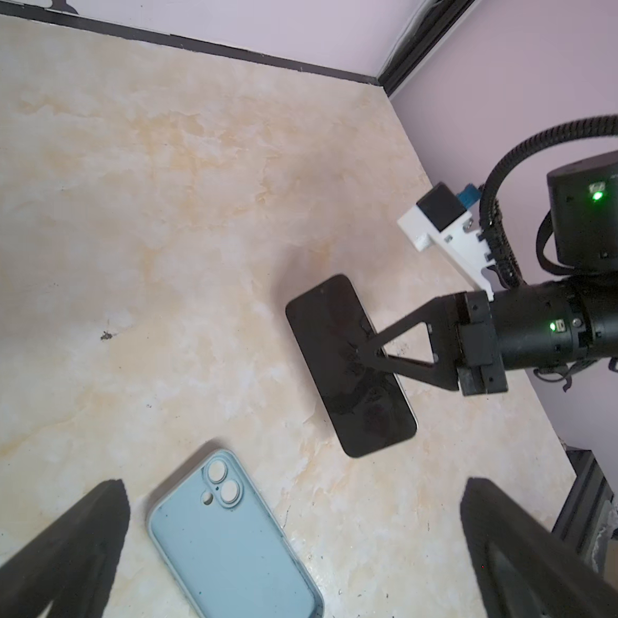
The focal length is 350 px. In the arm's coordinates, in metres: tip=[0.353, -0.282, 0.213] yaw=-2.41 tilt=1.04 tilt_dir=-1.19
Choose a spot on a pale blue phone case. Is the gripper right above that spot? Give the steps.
Pale blue phone case: pixel (236, 568)
Spot straight below the gripper: (145, 498)
Offset right in the picture ≈ 0.074 m
Offset up in the picture ≈ -0.043 m
Picture right, in the arm's axes = (cos(yaw), sin(yaw)) = (cos(-2.41), sin(-2.41)) = (-0.744, -0.668)
Picture up, in the arm's axes = (-sin(yaw), cos(yaw)) = (0.668, -0.744)
Move = offset right * picture right + offset up * picture up = 0.074 * (-0.744, -0.668) + (-0.043) * (0.668, -0.744) = (-0.084, -0.017) m
Goal = tip + move = (0.353, -0.282) + (-0.084, -0.017) = (0.269, -0.299) m
Distance to move = sqrt((-0.084)^2 + (-0.017)^2) = 0.086 m
Lined up (within 0.02 m)? 0.086 >= 0.02, so no
